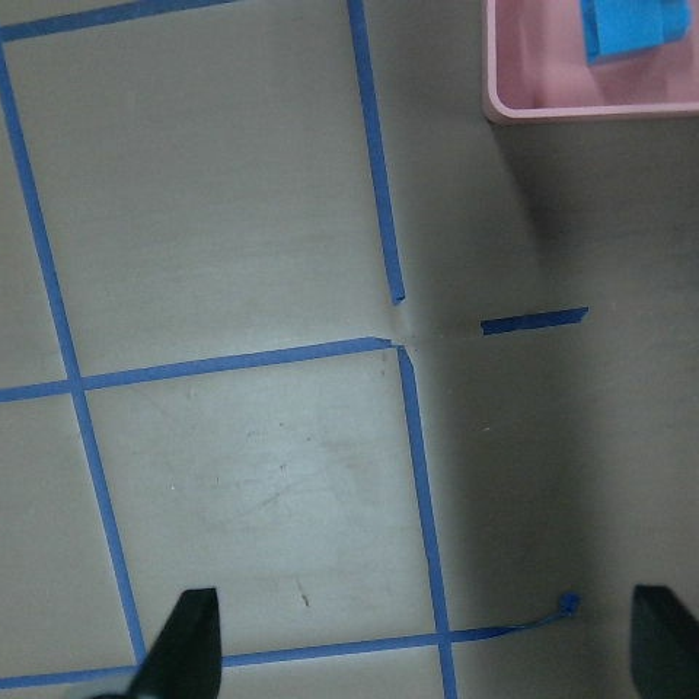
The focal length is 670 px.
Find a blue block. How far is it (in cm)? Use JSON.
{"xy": [621, 28], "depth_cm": 40.1}
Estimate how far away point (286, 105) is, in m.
0.451
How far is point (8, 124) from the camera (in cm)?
45.9
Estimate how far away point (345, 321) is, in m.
0.479
